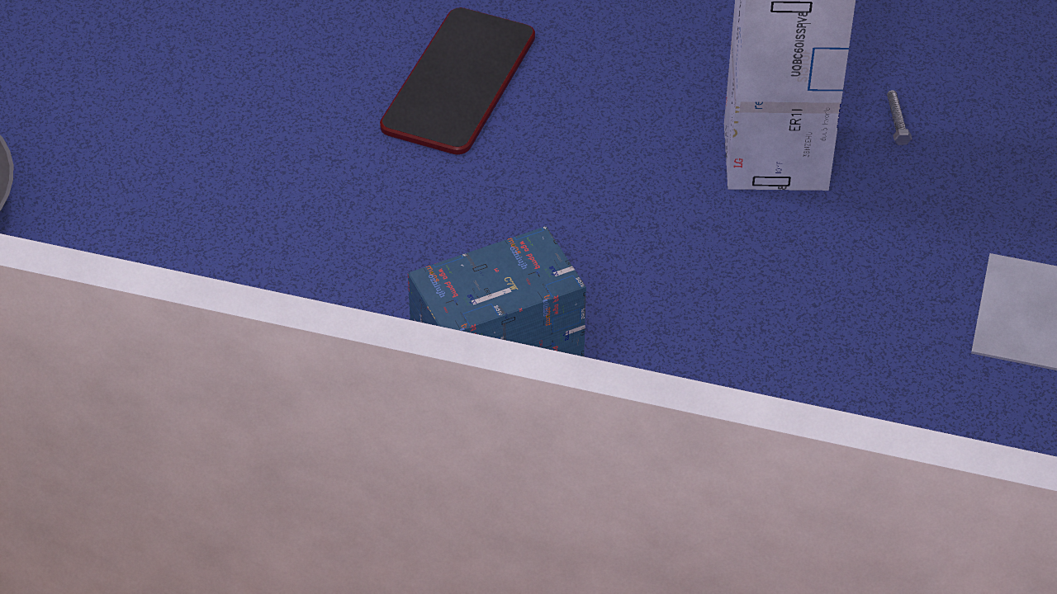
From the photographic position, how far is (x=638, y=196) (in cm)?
174.2

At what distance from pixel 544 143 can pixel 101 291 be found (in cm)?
69.1

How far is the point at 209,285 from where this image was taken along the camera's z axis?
1.14 m

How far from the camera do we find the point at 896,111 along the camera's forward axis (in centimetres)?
179.2

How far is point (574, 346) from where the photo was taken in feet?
4.91

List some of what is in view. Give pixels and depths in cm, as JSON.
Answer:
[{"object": "bolt", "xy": [898, 120], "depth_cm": 178.5}]

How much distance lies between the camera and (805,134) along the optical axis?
1.70 meters

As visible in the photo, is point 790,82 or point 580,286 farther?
point 790,82

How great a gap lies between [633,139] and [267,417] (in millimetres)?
671

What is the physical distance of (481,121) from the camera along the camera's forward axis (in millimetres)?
1786

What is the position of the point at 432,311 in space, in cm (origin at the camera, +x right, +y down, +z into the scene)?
(-6.0, 0.9, 144.2)

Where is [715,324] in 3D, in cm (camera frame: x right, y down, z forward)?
(13.5, 2.0, 165.6)

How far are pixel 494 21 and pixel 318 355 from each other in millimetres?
782

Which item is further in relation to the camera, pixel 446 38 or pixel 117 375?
pixel 446 38

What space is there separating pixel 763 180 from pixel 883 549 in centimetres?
65.6

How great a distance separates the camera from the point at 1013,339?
164.4 cm

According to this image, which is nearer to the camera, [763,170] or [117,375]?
[117,375]

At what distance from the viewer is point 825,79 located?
166.1 cm
